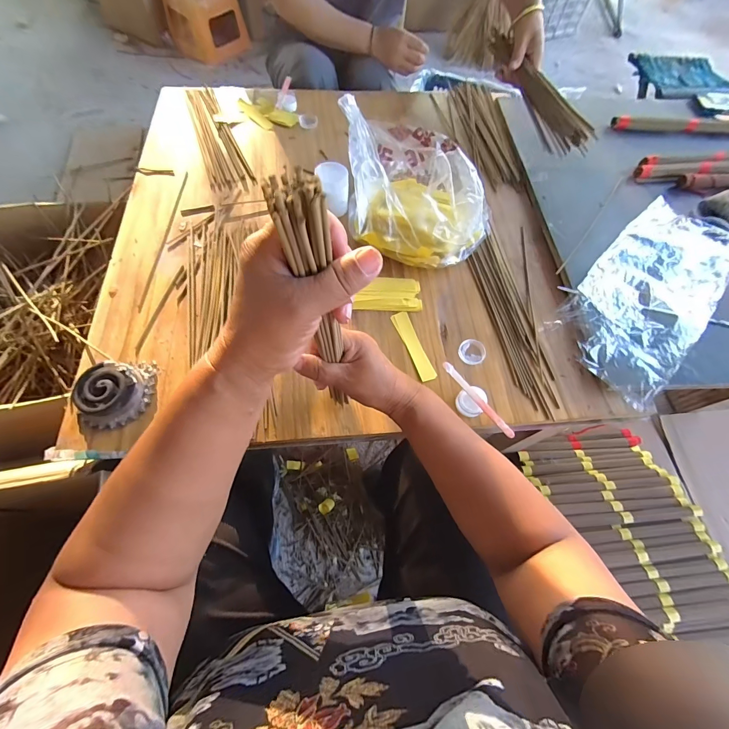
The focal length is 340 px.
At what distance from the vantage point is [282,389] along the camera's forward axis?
17.76 inches

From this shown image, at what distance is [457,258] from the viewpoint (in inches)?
21.21

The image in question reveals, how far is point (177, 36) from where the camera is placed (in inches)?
56.72

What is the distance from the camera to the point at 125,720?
0.162 m

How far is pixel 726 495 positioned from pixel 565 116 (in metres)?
0.930

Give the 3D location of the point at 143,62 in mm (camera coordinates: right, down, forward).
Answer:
(-921, -1260, 1424)

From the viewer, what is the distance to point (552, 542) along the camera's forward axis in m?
0.278

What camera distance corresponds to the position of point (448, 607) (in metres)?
0.266

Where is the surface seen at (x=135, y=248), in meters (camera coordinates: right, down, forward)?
(-0.354, -0.180, 0.527)

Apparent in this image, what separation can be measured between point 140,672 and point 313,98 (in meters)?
0.915

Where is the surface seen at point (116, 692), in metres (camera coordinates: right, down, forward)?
(-0.122, 0.161, 0.168)

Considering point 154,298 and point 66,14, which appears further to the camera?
point 66,14

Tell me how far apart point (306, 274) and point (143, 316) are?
0.404 m

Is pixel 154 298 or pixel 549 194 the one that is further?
pixel 549 194

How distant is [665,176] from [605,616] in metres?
0.775

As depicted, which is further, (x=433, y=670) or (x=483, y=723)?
(x=433, y=670)

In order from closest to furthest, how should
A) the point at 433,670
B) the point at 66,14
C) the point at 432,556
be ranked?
the point at 433,670, the point at 432,556, the point at 66,14

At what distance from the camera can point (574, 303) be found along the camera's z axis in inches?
19.70

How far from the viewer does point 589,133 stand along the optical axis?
1.840ft

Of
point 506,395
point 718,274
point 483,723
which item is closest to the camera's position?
point 483,723

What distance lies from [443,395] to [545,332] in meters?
0.189

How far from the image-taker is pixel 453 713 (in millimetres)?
155

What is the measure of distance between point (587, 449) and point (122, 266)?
108.1cm
